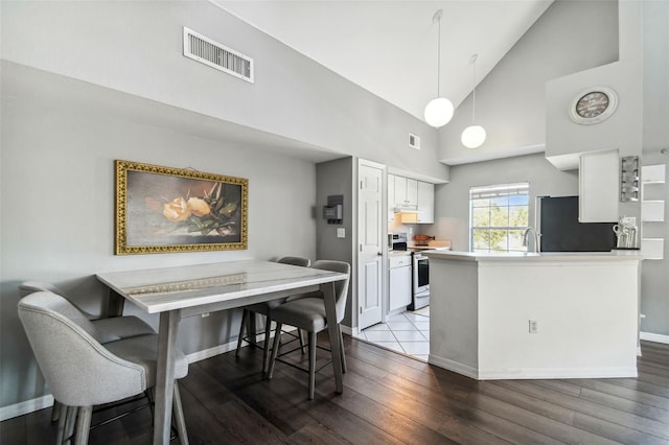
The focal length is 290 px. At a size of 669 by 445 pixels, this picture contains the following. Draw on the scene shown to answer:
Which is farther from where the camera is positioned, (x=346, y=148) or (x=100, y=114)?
(x=346, y=148)

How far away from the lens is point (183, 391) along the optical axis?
91.4 inches

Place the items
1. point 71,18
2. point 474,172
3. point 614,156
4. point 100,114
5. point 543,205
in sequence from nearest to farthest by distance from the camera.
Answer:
point 71,18 < point 100,114 < point 614,156 < point 543,205 < point 474,172

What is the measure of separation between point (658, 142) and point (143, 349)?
5.37 m

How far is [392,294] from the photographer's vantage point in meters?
4.21

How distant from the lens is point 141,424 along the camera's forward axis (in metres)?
1.96

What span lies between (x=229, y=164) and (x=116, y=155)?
3.22 ft

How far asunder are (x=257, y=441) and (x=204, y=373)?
3.59ft

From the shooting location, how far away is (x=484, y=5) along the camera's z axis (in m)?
3.56

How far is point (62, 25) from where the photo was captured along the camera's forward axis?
5.80 feet

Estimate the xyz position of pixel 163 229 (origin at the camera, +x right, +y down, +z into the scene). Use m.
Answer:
(-1.56, 0.06, 2.66)

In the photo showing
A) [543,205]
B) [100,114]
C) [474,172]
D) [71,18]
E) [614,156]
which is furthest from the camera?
[474,172]

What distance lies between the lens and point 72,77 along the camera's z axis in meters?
1.79

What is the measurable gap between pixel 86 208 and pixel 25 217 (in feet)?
1.11

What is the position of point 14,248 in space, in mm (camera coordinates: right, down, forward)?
(-2233, 178, 2037)

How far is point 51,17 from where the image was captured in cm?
174

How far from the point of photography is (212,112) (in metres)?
2.38

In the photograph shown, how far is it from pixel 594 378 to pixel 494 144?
10.9 feet

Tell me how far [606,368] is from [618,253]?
1.01 meters

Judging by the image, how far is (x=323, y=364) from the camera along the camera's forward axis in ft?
9.12

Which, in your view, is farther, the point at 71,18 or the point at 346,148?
the point at 346,148

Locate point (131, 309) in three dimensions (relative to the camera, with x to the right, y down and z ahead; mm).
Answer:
(-1766, 758, 2539)

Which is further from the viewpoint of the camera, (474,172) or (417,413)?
(474,172)
